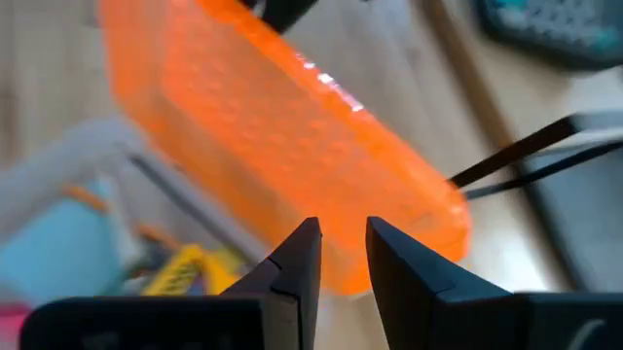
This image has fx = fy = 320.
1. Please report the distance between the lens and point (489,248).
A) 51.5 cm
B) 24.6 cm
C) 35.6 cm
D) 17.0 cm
C) 35.6 cm
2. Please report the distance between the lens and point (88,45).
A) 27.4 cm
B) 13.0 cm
A) 27.4 cm
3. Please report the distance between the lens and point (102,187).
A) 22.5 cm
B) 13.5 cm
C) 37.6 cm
A) 22.5 cm
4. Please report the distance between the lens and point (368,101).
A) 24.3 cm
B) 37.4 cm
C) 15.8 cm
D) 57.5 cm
B) 37.4 cm
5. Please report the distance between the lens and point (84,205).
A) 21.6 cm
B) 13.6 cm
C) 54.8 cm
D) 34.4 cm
A) 21.6 cm
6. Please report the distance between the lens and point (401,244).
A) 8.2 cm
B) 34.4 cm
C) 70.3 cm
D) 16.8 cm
A) 8.2 cm
